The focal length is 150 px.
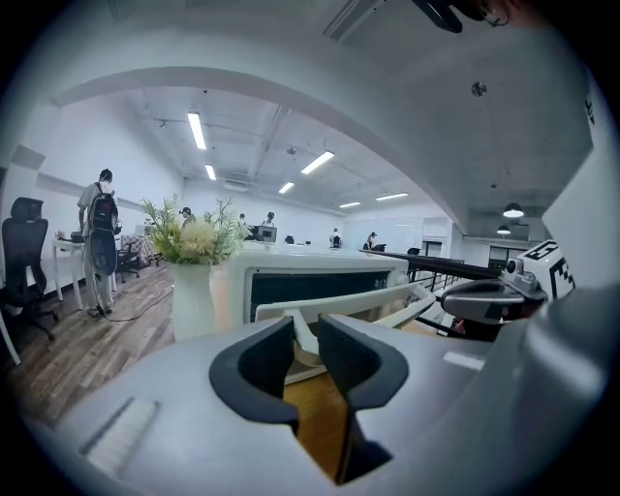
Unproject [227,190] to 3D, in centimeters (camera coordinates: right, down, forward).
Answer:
(-297.7, -206.7, 483.6)

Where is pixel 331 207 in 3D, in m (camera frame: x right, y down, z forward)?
(1.006, -1.568, 5.837)

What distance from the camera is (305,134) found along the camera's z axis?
9.449 ft

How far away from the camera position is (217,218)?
242mm

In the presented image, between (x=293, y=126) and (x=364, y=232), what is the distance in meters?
4.455

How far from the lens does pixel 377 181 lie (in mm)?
4343

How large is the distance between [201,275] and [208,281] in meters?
0.017

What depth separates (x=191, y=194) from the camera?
4.258 m

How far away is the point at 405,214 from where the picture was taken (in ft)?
16.025

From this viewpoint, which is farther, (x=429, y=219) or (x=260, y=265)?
(x=429, y=219)

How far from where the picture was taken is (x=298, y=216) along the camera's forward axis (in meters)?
5.755

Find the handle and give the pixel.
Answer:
[338,298]

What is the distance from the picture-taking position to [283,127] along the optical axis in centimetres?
267.6

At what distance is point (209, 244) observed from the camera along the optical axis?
0.202 metres

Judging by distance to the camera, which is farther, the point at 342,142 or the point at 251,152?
the point at 251,152

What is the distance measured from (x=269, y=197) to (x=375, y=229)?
4363mm

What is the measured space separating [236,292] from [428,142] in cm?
318.0
